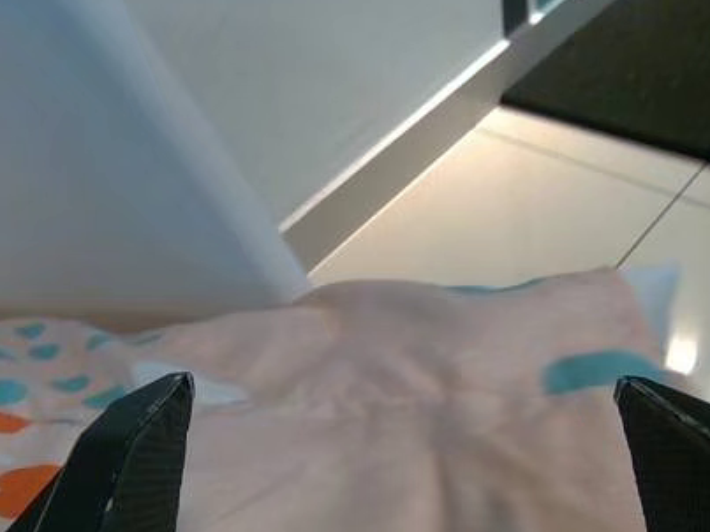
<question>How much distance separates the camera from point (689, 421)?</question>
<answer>9.2 centimetres</answer>
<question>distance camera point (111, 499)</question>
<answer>7.7 centimetres</answer>
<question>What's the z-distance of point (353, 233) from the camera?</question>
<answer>103.3 centimetres</answer>
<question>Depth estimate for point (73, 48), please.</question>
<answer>27.6 centimetres</answer>
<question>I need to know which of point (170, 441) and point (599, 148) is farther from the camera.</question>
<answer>Point (599, 148)</answer>
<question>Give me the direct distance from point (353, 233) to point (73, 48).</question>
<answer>76.5 centimetres</answer>
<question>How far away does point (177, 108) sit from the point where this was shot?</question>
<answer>29.7 centimetres</answer>
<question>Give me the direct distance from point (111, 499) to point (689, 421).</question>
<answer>7.2 centimetres</answer>
